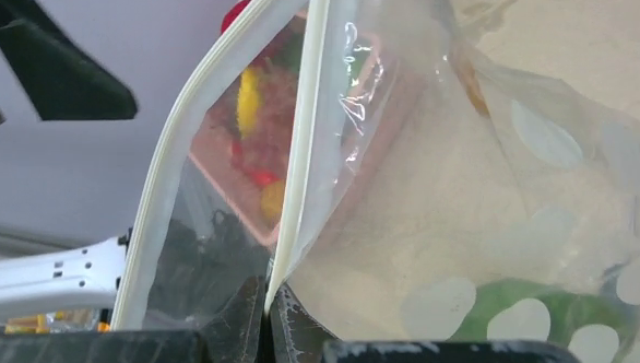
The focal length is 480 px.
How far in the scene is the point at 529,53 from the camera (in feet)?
1.293

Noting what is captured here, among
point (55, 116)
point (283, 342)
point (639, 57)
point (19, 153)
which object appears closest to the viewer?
point (283, 342)

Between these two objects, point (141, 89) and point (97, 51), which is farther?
point (141, 89)

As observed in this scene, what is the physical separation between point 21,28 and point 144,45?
445mm

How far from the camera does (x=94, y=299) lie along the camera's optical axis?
439 millimetres

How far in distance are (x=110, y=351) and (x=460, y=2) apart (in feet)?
1.590

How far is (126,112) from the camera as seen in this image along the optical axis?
21.4 centimetres

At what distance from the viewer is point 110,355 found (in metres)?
0.032

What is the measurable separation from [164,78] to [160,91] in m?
0.022

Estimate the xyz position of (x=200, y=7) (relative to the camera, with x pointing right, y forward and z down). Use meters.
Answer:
(-0.164, 0.626, -0.238)

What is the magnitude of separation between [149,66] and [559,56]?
1.667ft

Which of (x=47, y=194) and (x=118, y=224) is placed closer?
(x=47, y=194)

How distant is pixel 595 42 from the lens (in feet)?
1.180

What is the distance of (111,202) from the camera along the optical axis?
0.763 meters

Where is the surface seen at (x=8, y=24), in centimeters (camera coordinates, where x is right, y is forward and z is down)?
(-14.9, 20.9, -7.5)

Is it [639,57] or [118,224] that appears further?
[118,224]

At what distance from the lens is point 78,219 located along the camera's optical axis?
756 mm

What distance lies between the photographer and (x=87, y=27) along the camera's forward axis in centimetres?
57.9

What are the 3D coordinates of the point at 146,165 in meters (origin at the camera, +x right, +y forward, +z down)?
(-0.283, 0.748, -0.026)

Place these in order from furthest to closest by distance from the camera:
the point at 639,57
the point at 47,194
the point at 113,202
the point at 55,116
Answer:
the point at 113,202 > the point at 47,194 > the point at 639,57 > the point at 55,116

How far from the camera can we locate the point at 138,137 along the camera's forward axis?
2.324ft

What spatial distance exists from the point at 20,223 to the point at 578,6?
2.564ft

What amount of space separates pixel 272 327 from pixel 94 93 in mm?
169
